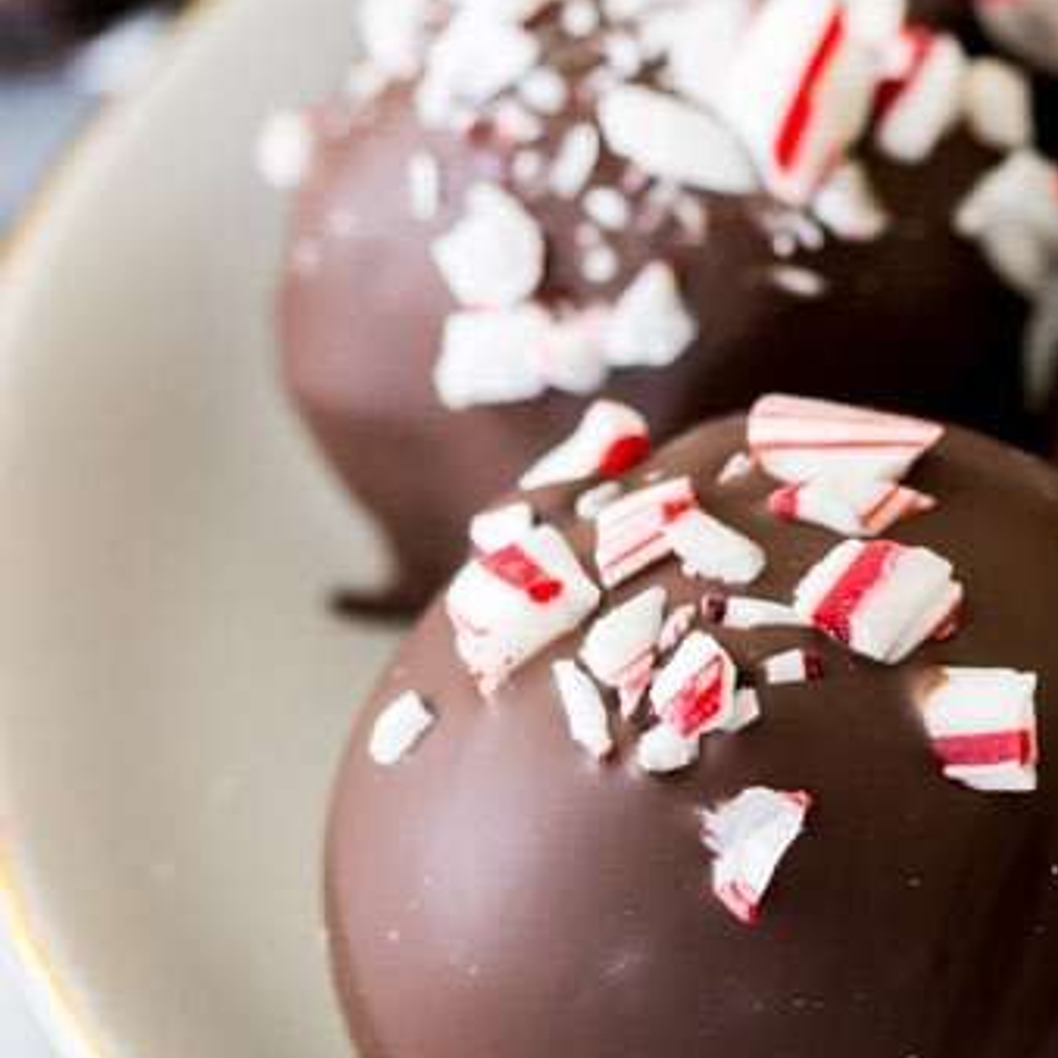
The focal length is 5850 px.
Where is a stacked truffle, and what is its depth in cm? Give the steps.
Pixel: (644, 201)
Edge pixels: (288, 263), (1025, 138)
Size in pixels = sqrt((1025 - 288)**2 + (263 - 138)**2) = 748 px
True size ~ 2.9 cm
Depth = focal length * true size / size in pixels = 5850 * 2.9 / 748 = 22.7 cm
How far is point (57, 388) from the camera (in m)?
0.246
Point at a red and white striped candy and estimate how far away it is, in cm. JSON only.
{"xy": [800, 88], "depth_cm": 22.5}
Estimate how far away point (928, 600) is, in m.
0.205
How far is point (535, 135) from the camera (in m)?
0.224
